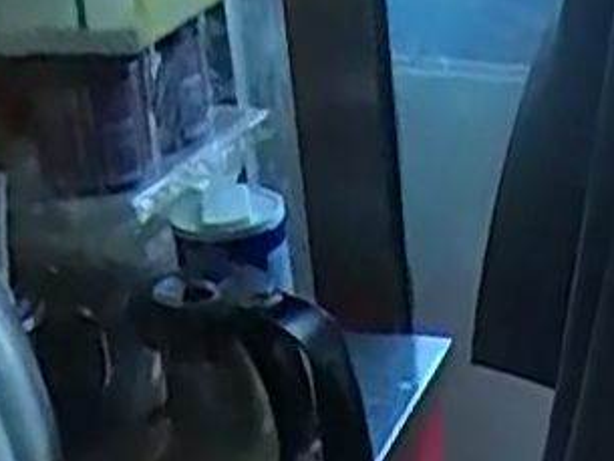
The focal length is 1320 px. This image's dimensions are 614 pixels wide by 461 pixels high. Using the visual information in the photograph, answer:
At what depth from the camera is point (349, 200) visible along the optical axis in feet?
2.856

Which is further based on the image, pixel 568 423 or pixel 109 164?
pixel 568 423

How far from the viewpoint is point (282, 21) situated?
83.2 centimetres

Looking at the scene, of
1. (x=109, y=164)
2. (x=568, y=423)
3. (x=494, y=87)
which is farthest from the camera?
(x=494, y=87)

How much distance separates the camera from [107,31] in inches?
27.08

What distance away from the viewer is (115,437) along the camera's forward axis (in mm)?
737

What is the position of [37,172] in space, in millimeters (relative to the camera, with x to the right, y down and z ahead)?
(-142, -31, 721)

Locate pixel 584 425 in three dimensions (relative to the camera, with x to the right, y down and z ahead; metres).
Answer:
(0.166, 0.117, 0.777)

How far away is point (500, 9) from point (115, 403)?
1.293 ft

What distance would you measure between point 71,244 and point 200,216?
7.0 cm

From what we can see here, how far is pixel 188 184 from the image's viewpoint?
0.736 m

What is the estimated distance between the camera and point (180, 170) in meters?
0.741

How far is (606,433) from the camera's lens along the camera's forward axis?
2.522ft

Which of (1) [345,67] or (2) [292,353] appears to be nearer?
(2) [292,353]

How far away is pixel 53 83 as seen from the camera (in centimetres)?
70.2

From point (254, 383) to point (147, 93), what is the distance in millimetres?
174

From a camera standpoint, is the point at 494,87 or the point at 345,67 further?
the point at 494,87

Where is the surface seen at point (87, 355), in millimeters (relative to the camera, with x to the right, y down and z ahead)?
(-122, 70, 749)

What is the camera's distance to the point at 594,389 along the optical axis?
2.459ft

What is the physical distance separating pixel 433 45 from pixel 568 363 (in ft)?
1.153

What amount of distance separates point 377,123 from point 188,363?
230mm

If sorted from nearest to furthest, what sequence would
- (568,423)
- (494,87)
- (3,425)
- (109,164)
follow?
1. (3,425)
2. (109,164)
3. (568,423)
4. (494,87)

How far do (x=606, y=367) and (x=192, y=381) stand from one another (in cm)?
23.5
